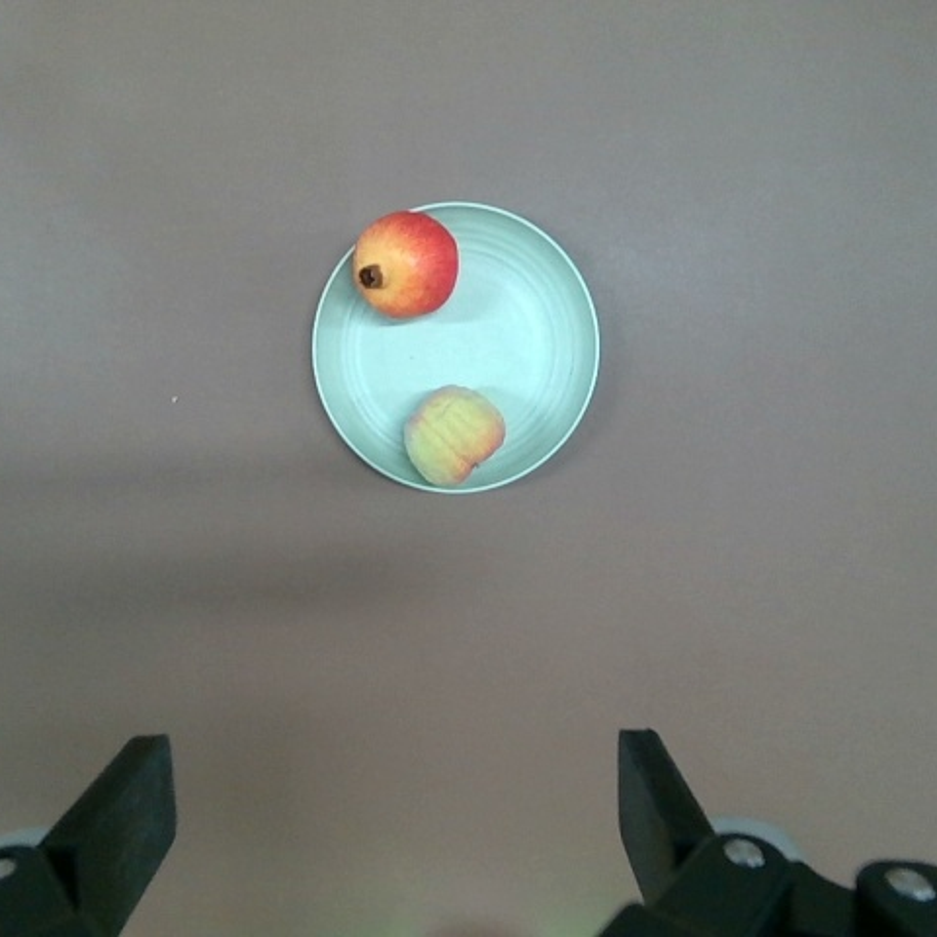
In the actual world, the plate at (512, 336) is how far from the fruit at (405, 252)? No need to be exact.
12 cm
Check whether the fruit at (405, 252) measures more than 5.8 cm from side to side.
Yes
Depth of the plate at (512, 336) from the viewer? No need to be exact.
61 cm
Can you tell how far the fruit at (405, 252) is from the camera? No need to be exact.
53 cm
